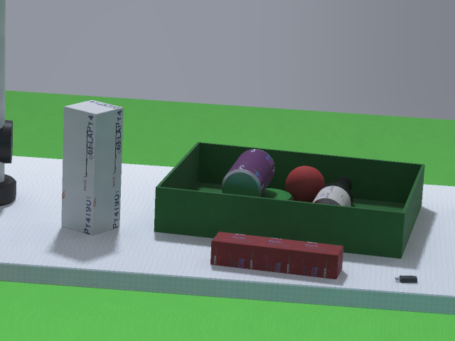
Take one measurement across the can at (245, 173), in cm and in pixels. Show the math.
True size: about 6.5 cm
Endpoints: (233, 165), (266, 187)
Apparent size = sqrt((266 - 233)^2 + (187 - 165)^2) = 40 px
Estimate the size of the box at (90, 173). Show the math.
True size: about 21.3 cm
Endpoints: (89, 234), (93, 101)
Apparent size = sqrt((93 - 89)^2 + (234 - 101)^2) = 133 px
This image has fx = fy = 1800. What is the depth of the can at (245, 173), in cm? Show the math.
Distance from the camera = focal length * true size / apparent size = 1800 * 6.5 / 40 = 292.5 cm
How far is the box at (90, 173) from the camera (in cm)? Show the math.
Distance from the camera = focal length * true size / apparent size = 1800 * 21.3 / 133 = 288.3 cm
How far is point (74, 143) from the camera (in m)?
2.848
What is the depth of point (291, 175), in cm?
301.6
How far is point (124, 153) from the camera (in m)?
6.874
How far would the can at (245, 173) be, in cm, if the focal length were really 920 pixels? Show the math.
Distance from the camera = focal length * true size / apparent size = 920 * 6.5 / 40 = 149.5 cm
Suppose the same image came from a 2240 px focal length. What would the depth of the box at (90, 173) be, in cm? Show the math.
Distance from the camera = focal length * true size / apparent size = 2240 * 21.3 / 133 = 358.7 cm
